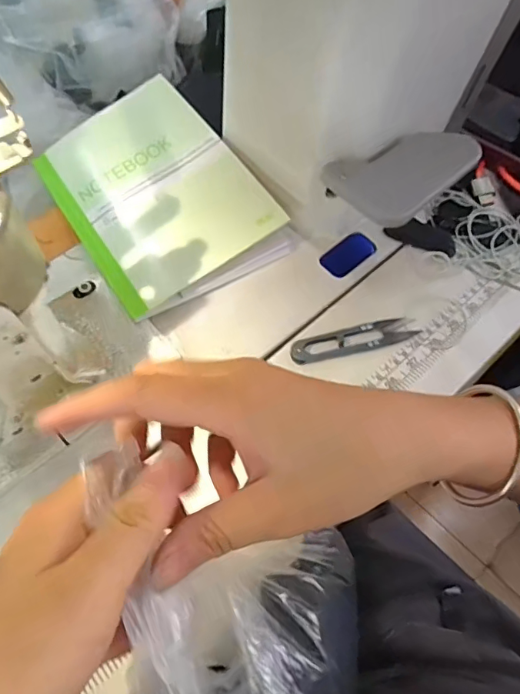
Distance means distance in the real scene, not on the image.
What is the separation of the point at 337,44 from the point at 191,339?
22.0cm

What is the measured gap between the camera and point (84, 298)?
38.3cm

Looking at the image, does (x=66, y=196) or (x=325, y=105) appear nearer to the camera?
(x=325, y=105)

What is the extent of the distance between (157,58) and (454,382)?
40.8 cm

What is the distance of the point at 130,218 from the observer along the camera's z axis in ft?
1.345

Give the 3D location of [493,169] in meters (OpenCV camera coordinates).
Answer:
(0.223, -0.170, 0.475)

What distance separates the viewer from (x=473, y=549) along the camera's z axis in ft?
3.217

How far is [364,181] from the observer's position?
1.165ft

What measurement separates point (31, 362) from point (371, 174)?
0.852 ft

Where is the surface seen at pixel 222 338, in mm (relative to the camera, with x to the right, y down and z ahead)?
(-29, -6, 385)

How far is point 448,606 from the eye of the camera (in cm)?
43.1

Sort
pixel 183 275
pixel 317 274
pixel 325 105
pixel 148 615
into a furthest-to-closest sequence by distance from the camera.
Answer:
pixel 317 274, pixel 183 275, pixel 325 105, pixel 148 615

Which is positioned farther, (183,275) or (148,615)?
(183,275)

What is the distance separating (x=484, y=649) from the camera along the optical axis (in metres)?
0.409

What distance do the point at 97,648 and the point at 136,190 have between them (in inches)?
14.01

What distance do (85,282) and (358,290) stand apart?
21.9 centimetres

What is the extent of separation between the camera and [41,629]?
0.453 feet

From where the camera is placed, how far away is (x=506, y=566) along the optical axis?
958mm

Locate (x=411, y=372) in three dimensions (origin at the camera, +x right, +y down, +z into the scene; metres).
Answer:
(0.114, 0.019, 0.372)

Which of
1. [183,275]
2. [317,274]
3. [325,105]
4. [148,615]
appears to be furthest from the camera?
[317,274]

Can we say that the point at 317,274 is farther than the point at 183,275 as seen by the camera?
Yes

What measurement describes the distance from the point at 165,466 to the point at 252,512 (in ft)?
0.119

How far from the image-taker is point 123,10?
467mm
